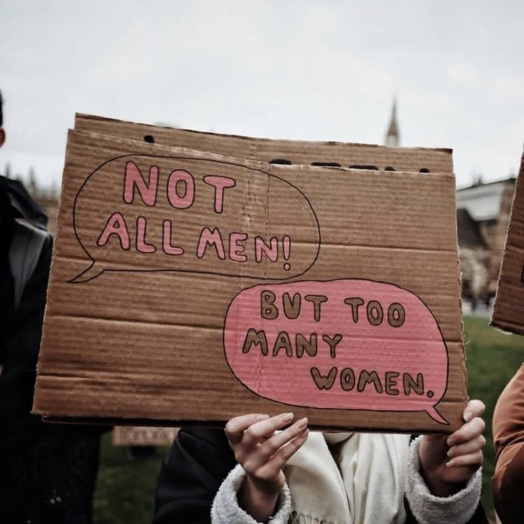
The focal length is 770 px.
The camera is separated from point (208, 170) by 879 mm.
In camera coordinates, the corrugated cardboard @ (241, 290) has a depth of 859 mm.
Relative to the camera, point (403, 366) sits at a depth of 855 mm.
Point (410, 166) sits 914 mm from the camera.
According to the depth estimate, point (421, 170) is 914 mm from the camera.
